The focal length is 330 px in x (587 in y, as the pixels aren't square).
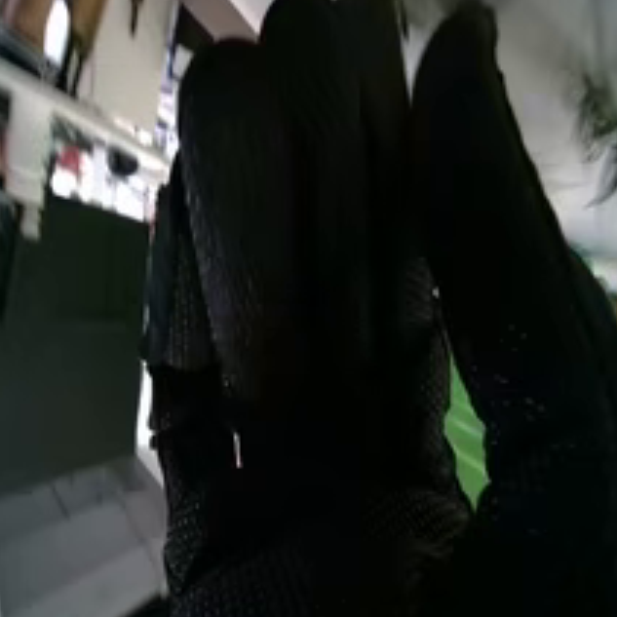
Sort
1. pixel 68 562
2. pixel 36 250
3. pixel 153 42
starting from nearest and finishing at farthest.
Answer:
pixel 36 250, pixel 153 42, pixel 68 562

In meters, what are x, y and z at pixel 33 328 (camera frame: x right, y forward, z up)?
(-0.519, 0.631, -0.021)

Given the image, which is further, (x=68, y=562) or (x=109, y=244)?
(x=68, y=562)

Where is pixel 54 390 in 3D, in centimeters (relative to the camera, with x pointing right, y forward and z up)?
(-51.6, 67.7, -9.3)

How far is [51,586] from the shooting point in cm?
240.9

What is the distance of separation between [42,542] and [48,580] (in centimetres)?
28.6

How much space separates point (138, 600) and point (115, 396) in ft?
7.280

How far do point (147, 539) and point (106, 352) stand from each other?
8.604 feet

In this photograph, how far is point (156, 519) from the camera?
3125mm

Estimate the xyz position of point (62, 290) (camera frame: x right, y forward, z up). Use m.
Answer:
(-0.489, 0.663, 0.020)

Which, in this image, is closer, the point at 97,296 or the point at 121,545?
the point at 97,296

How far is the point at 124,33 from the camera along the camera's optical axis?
1.745m

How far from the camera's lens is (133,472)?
343.9cm

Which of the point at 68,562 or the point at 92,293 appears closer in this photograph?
the point at 92,293

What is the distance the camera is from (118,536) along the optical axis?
2.873 m

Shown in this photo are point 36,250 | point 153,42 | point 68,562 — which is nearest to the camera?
point 36,250

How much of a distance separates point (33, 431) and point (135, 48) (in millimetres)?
1533

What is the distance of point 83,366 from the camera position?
28.34 inches

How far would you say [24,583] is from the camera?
237.2cm

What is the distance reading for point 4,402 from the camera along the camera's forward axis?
2.003 feet

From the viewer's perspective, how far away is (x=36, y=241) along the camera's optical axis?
614mm

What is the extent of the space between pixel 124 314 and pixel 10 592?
96.26 inches

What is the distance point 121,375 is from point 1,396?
224 mm
